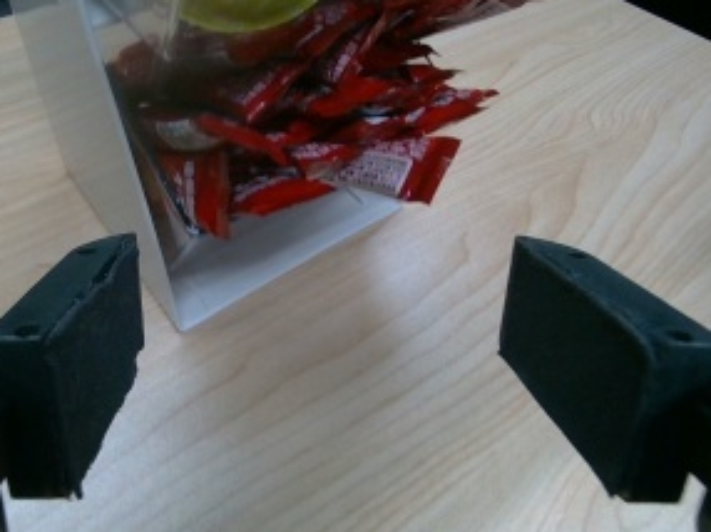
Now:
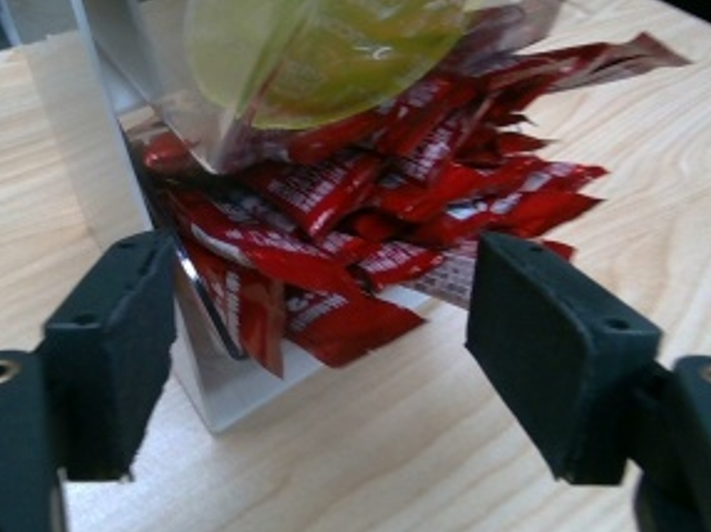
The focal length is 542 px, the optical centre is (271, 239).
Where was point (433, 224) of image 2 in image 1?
[351, 126]
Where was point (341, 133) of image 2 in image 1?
[269, 39]
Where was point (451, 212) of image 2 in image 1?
[367, 119]
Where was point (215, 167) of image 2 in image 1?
[169, 56]
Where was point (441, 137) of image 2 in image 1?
[350, 49]
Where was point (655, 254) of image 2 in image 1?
[565, 189]
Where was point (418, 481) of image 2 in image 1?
[356, 365]
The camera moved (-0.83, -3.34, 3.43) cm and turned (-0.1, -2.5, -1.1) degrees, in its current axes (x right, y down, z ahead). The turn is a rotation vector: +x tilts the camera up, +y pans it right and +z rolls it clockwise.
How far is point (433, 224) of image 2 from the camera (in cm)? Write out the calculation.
Same point in image 1: (351, 126)
Lens distortion: small
Corrected for the turn = (351, 126) rotated by (0.1, 2.5, 1.1) degrees = (378, 126)
Shift in y = 126 - 224 = -98 px
Pixels from centre = 126 - 239 = -113 px
Depth = (focal length * move down - pixels from centre * move ahead) / shift = (542 * (-3.34) - (-113) * 3.43) / (-98) = (-1810.28 - (-387.59)) / (-98) = -1422.69 / (-98) = 14.5 cm
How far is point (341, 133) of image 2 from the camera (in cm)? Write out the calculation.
Same point in image 1: (269, 39)
Lens distortion: small
Corrected for the turn = (269, 39) rotated by (0.1, 2.5, 1.1) degrees = (297, 38)
Shift in y = 38 - 133 = -95 px
Pixels from centre = 38 - 239 = -201 px
Depth = (focal length * move down - pixels from centre * move ahead) / shift = (542 * (-3.34) - (-201) * 3.43) / (-95) = (-1810.28 - (-689.43)) / (-95) = -1120.85 / (-95) = 11.8 cm
